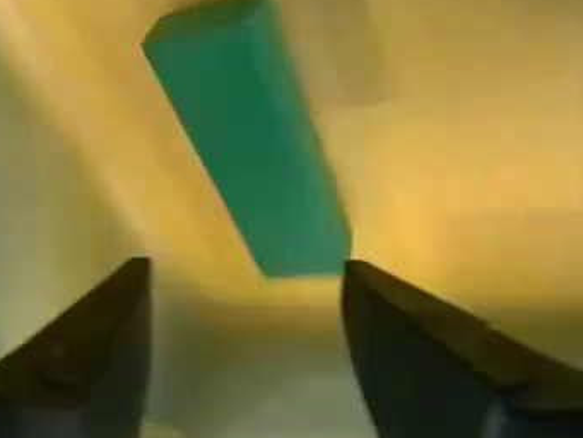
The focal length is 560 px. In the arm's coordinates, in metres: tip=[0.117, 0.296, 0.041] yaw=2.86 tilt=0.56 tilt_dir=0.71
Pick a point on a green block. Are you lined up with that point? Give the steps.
Green block: pixel (252, 136)
Going straight down, the gripper lands at: (299, 179)
Error right in the image ≈ -0.012 m
Error up in the image ≈ 0.010 m
Image right, in the arm's axes = (cos(yaw), sin(yaw)) = (cos(2.86), sin(2.86)) = (-0.961, 0.278)
Image up, in the arm's axes = (-sin(yaw), cos(yaw)) = (-0.278, -0.961)
Move = error right · image right + error up · image up = -0.012 · (-0.961, 0.278) + 0.010 · (-0.278, -0.961) = (0.009, -0.013) m
New position = tip + move = (0.117, 0.296) + (0.009, -0.013) = (0.126, 0.283) m
Length of the move = √(0.009² + (-0.013)²) = 0.016 m
Lined up (within 0.02 m)? 0.016 < 0.02, so yes
